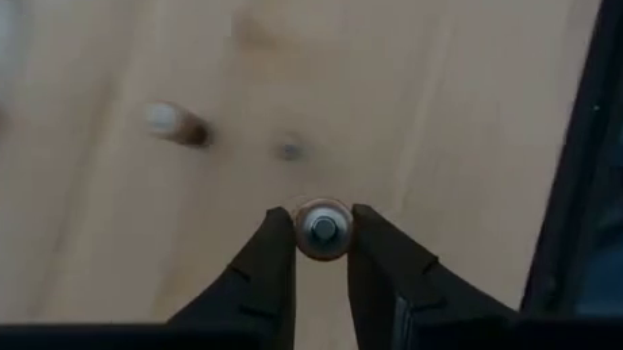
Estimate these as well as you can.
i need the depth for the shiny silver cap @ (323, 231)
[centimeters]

It's roughly 9.4 cm from the lens.

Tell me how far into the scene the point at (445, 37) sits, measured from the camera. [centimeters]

19.7 cm.

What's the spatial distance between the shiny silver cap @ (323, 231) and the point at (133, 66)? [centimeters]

It's about 14.9 cm.

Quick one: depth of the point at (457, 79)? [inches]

Roughly 7.8 in from the viewpoint.

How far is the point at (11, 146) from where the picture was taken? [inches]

Roughly 7.7 in.

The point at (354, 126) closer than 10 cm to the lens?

nope

